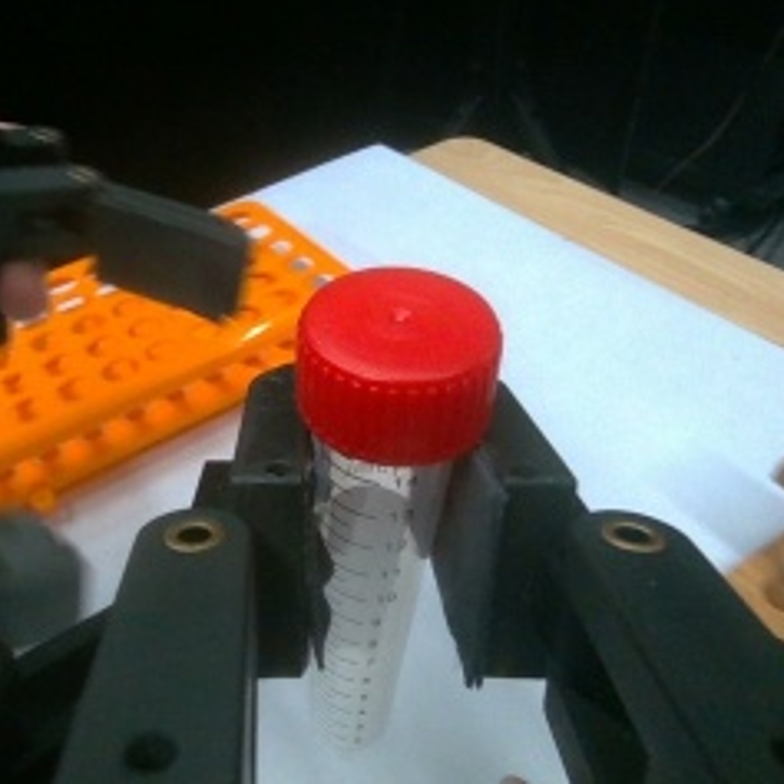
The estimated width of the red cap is 17 mm.
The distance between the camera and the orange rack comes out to 339 mm.
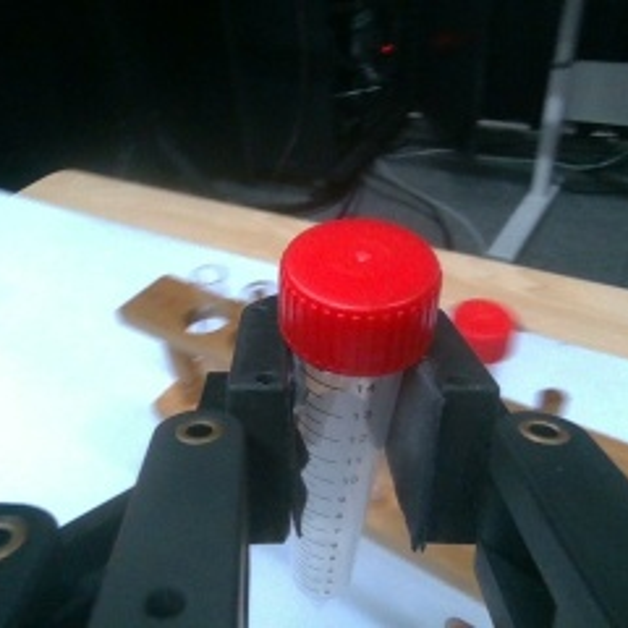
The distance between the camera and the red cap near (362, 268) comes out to 64 mm.
